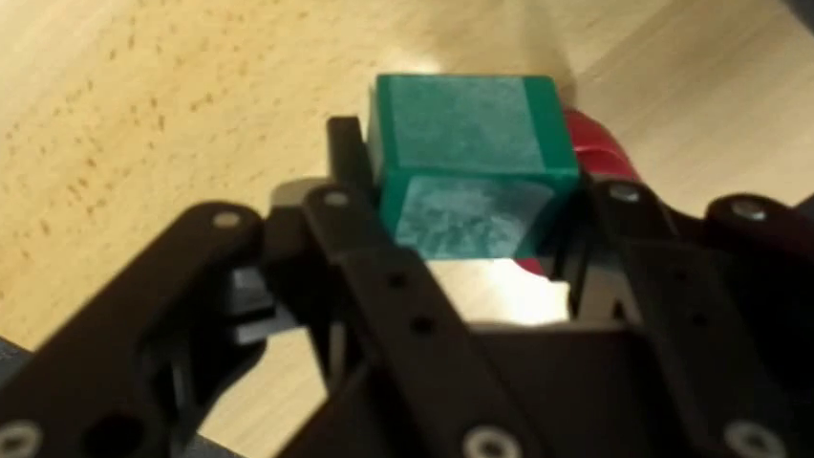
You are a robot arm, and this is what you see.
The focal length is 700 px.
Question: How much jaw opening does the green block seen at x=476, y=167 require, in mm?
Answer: 38 millimeters

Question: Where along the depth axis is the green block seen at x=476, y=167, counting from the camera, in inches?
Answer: 5.2 inches

